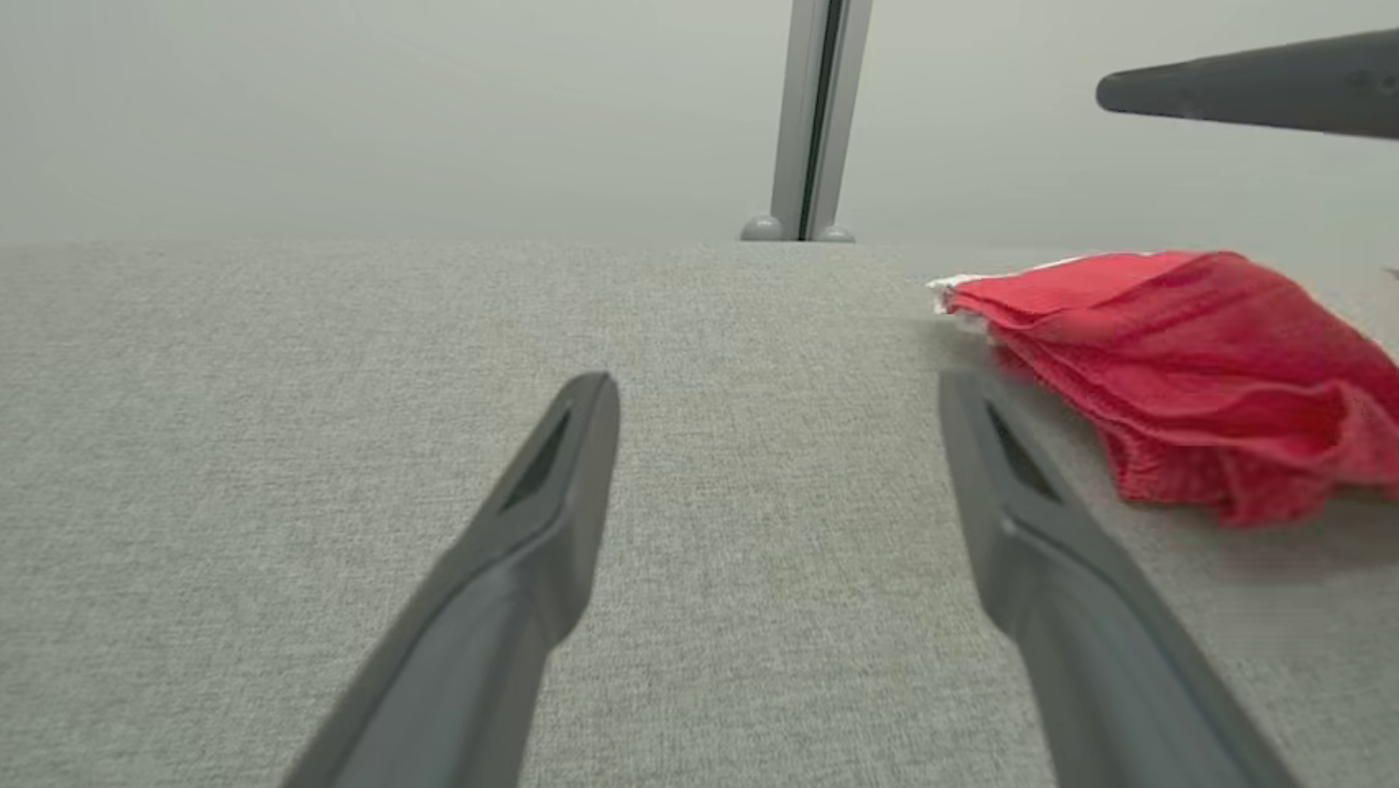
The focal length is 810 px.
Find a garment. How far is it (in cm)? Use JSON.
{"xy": [1253, 410], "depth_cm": 25.4}
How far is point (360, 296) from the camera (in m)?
0.336
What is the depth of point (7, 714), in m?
0.168
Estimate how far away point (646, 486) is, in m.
0.247
